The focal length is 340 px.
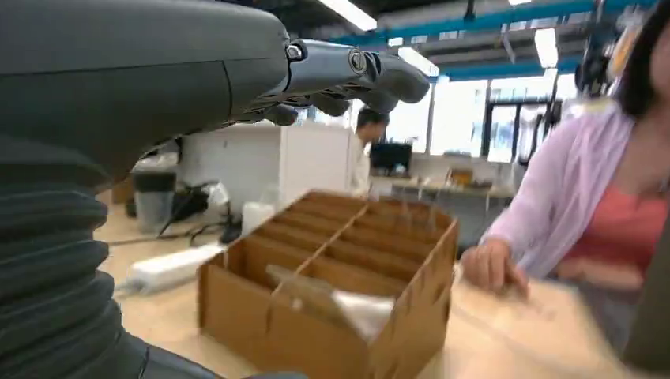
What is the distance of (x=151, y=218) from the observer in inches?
27.68

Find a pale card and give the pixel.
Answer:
(348, 303)
